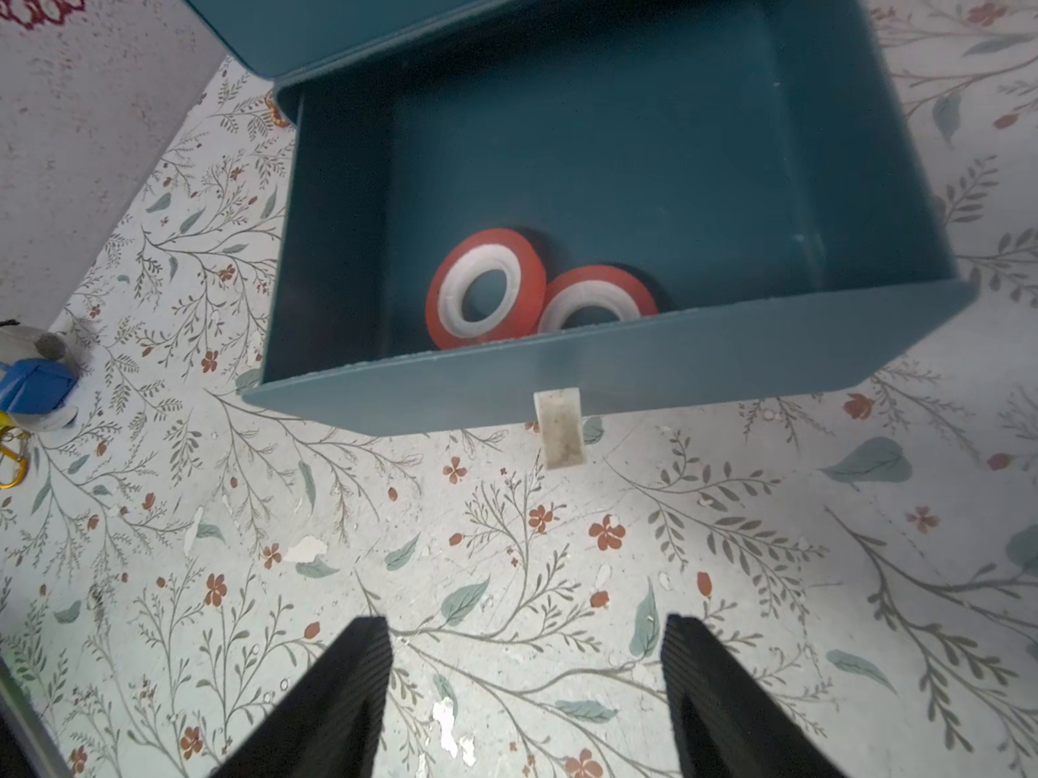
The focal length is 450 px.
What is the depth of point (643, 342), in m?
0.109
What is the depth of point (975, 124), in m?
0.229
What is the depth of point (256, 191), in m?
0.404
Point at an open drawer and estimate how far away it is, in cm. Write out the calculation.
Location: (581, 373)
Opposite edges: (287, 218), (918, 159)
Apparent size = √((918 - 287)² + (218 - 159)²) = 634 px
Real size ≈ 18.7 cm
Depth = focal length × real size / apparent size = 450 × 18.7 / 634 = 13.3 cm
